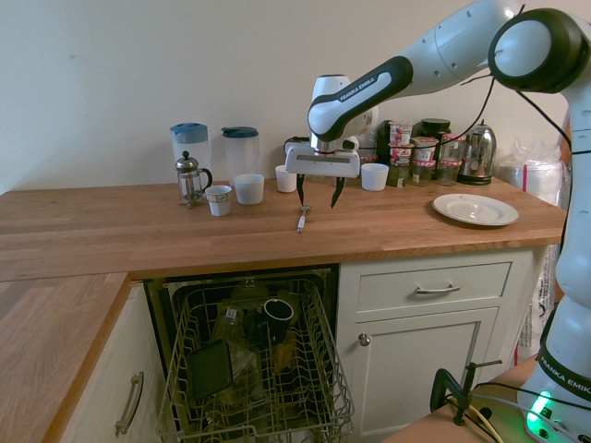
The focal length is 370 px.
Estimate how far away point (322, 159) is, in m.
0.98
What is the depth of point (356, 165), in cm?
97.4
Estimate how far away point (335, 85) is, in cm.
86.4
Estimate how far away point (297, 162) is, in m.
0.98
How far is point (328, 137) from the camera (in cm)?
80.1
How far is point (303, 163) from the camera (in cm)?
98.1
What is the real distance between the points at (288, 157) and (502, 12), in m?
0.55
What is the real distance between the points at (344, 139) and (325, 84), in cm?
14.4
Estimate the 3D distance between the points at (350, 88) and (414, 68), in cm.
12.5
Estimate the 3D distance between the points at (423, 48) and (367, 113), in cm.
19.8
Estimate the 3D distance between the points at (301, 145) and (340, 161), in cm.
11.0
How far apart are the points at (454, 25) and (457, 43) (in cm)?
3.0
